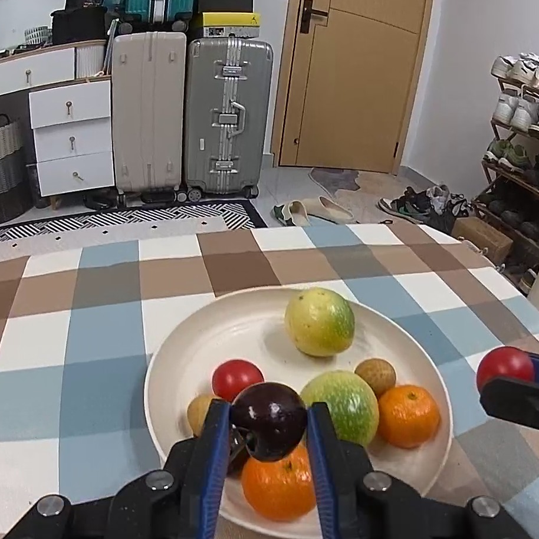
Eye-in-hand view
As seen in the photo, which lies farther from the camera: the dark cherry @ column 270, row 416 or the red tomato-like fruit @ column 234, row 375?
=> the red tomato-like fruit
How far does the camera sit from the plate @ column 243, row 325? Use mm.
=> 289 mm
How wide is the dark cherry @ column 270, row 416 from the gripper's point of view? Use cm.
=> 2.3 cm
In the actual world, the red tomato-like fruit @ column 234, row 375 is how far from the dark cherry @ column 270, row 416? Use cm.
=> 10.5 cm
